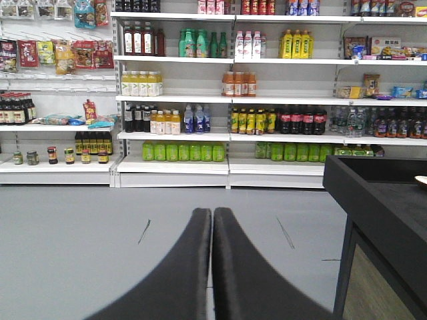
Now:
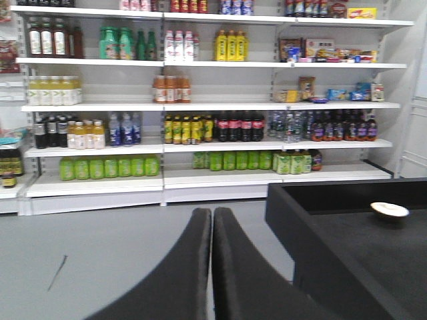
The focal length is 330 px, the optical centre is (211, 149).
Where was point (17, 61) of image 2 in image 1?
[114, 58]
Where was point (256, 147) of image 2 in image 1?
[317, 139]
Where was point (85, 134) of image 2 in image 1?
[164, 121]
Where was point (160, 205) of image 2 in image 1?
[225, 187]
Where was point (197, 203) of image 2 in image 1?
[259, 188]
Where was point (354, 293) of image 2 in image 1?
[385, 221]
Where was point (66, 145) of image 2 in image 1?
[149, 130]
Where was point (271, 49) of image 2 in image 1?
[335, 46]
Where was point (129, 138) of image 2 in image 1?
[201, 126]
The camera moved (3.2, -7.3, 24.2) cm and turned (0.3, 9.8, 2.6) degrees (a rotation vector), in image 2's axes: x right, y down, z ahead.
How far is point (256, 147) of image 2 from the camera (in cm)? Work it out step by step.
Same point in image 1: (317, 139)
Lens distortion: small
Without the rotation = (317, 139) rotated by (-0.3, -9.8, -2.6) degrees = (257, 138)
Disparity in y = 138 − 147 = -9 px, too small to triangulate
Estimated depth ≈ 222.7 cm
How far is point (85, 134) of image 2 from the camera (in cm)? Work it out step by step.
Same point in image 1: (164, 121)
Lens distortion: small
Without the rotation = (164, 121) rotated by (-0.3, -9.8, -2.6) degrees = (103, 125)
Disparity in x = 103 − 85 = 18 px
Pixels from centre = 103 − 211 = -108 px
Depth = (focal length × move right − pixels from centre × move ahead) ÷ disparity = (330 × 3.2 − (-108) × 24.2) ÷ 18 = (1056 − (-2613.6)) ÷ 18 = 3669.6 ÷ 18 = 203.9 cm
